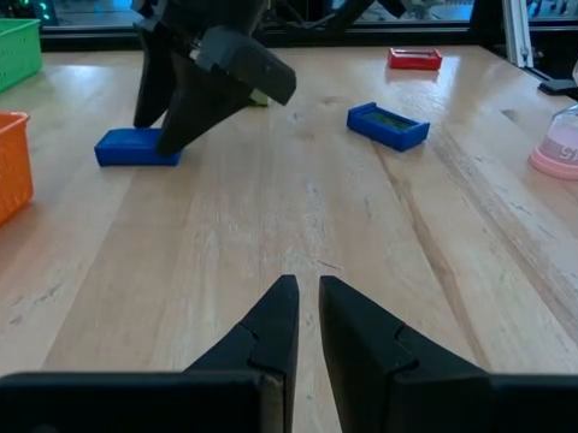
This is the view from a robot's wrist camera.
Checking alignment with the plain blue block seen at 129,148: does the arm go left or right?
left

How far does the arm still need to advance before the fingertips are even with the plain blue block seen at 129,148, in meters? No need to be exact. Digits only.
0.20

